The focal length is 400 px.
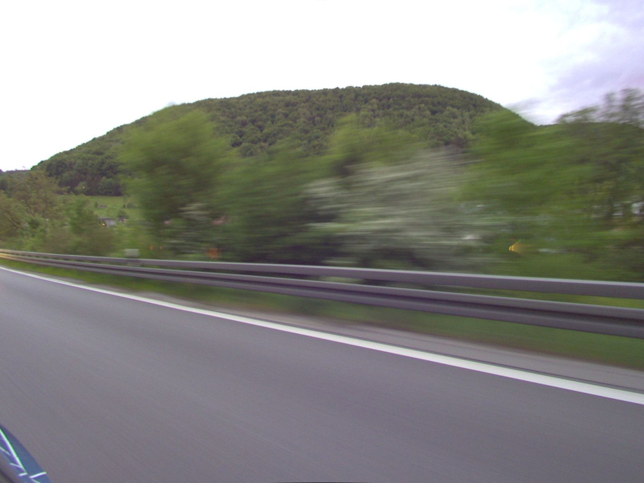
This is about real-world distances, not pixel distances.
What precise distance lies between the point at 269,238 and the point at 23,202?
69411 millimetres

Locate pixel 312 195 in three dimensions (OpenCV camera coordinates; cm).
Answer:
(-26, -129, 1146)

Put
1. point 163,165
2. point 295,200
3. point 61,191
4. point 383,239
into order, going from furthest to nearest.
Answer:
point 61,191, point 163,165, point 295,200, point 383,239

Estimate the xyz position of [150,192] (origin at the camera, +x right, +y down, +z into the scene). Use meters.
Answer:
(-7.13, -1.97, 16.71)

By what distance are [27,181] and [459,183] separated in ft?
248

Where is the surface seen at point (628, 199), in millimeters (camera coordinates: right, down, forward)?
(41314, -5523, 53979)

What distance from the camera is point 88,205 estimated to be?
24.2 meters

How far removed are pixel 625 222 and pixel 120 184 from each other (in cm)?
5523

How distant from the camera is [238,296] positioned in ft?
32.5

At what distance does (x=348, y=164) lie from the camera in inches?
511

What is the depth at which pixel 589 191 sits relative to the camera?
13.7 meters

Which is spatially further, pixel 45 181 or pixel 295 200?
pixel 45 181

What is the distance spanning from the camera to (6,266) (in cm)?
2838

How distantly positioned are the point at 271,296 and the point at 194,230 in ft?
29.4

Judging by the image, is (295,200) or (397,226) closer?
(397,226)

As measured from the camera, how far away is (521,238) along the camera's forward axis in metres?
13.6

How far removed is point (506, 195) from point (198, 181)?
11654 millimetres

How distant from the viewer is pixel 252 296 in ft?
30.8

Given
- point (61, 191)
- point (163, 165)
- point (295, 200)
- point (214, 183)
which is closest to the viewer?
point (295, 200)

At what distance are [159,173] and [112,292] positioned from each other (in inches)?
172

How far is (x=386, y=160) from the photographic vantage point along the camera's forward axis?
14832mm

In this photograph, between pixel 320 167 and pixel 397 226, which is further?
pixel 320 167

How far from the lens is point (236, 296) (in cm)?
993
